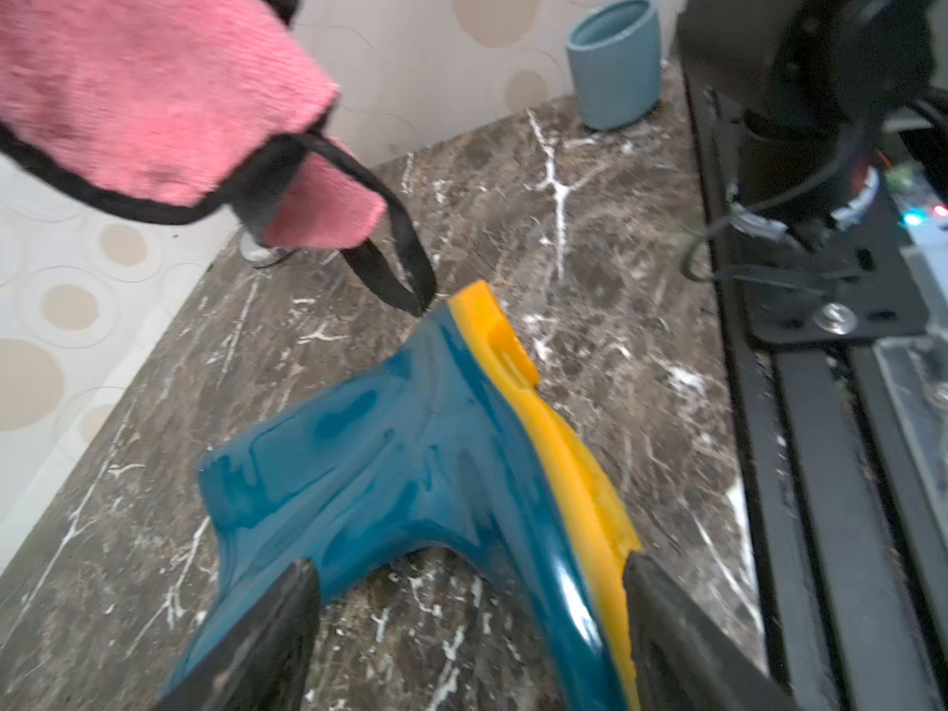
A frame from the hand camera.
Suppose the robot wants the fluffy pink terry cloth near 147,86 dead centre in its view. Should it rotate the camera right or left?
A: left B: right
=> A
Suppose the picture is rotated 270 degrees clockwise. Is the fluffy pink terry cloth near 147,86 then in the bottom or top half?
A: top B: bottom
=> B
